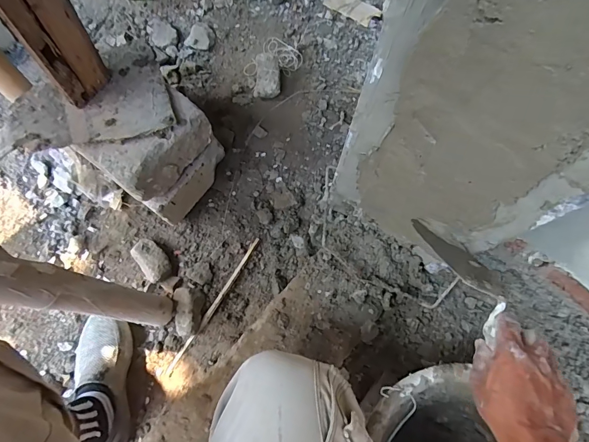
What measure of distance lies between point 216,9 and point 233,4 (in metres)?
0.05

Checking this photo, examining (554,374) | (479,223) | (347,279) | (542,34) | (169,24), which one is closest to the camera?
(542,34)

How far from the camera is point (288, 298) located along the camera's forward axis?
0.65 meters

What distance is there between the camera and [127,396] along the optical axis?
0.72 metres

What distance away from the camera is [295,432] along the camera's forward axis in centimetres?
38.1

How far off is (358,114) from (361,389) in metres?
0.47

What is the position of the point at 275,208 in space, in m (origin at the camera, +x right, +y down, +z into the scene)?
(-0.043, -0.029, 0.843)

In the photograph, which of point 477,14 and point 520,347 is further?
point 520,347

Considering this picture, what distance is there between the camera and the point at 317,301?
0.65 metres

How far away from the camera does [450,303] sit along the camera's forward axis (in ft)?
2.23

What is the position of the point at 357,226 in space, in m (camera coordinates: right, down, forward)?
(0.115, 0.011, 0.681)

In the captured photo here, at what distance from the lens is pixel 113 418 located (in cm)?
64.5

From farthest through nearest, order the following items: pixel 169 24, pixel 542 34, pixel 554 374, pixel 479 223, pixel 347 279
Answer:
1. pixel 169 24
2. pixel 347 279
3. pixel 479 223
4. pixel 554 374
5. pixel 542 34

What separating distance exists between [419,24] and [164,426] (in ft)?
2.07

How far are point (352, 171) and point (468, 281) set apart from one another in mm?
237

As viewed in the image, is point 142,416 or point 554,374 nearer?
point 554,374

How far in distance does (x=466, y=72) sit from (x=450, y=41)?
2.9cm

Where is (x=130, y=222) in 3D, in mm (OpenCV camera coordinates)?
(-368, 3, 834)

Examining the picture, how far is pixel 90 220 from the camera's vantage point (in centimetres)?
84.3

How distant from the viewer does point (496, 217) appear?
43.1 cm

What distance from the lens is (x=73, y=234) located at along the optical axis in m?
0.83

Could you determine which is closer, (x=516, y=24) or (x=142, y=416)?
(x=516, y=24)

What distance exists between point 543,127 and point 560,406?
269 millimetres
